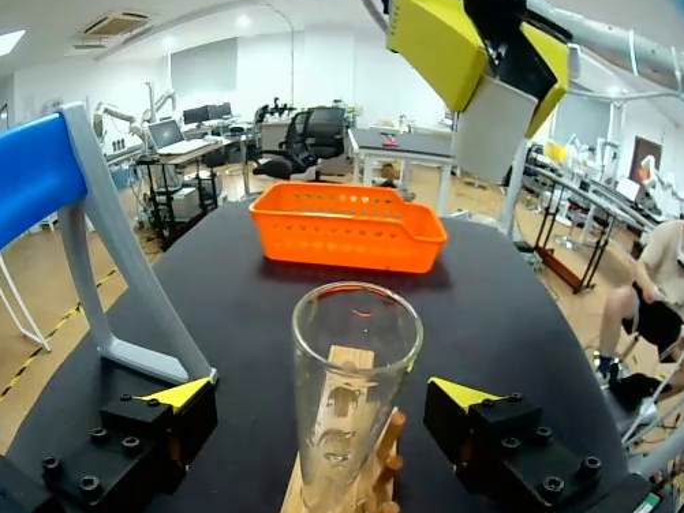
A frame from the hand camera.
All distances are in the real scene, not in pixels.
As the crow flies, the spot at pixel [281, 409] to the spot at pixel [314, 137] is 3.21 m.
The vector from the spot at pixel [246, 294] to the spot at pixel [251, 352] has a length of 0.11 m.
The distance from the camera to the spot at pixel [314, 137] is 3.07 m.
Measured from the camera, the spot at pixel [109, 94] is 3.20 m away.
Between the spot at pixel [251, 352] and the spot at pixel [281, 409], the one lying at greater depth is the spot at pixel [251, 352].
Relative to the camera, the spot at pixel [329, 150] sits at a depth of 2.95 m.
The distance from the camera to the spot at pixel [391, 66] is 4.17 m.
